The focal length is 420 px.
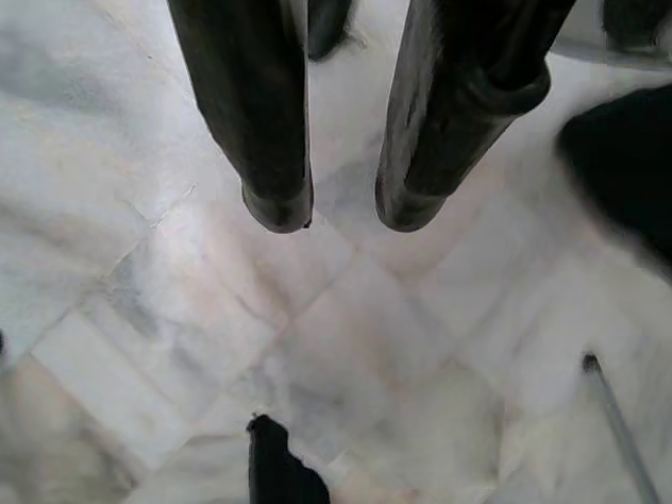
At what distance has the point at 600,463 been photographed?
2.790 ft

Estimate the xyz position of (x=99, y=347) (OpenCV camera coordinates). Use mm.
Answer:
(-375, 151, 661)

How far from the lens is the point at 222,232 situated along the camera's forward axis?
66.0 centimetres

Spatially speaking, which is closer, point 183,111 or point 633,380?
point 183,111

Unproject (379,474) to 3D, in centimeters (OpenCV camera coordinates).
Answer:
(8.2, 42.3, 79.1)

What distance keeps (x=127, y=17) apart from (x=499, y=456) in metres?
0.973

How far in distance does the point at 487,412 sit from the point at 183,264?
2.025 ft

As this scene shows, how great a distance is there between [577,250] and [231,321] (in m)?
0.646

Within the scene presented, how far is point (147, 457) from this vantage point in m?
0.704

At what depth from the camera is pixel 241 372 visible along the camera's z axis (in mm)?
697

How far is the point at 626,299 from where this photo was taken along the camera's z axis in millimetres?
826

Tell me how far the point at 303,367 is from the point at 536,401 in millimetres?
465

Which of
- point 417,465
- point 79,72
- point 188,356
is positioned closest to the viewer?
point 79,72

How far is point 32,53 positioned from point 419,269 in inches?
25.25

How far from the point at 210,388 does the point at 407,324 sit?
0.349 meters

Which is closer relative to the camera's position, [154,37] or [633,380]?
[154,37]

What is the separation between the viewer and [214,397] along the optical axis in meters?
0.698

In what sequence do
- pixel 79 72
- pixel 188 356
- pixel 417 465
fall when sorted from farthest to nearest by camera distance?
pixel 417 465
pixel 188 356
pixel 79 72

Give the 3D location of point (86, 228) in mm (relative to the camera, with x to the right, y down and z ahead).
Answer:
(-377, -36, 633)

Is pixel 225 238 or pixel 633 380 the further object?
pixel 633 380

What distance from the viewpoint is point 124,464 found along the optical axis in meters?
0.704

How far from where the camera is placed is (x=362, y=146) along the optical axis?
652mm

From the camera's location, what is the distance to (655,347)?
844 mm
